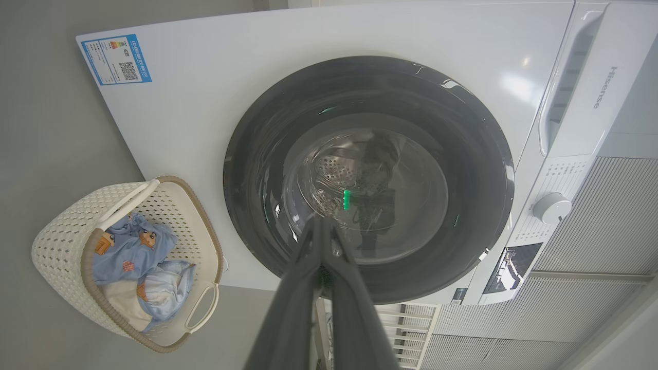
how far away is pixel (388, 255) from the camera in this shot 50.7 cm.
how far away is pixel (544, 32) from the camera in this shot 28.5 cm.
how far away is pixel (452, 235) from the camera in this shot 43.7 cm.
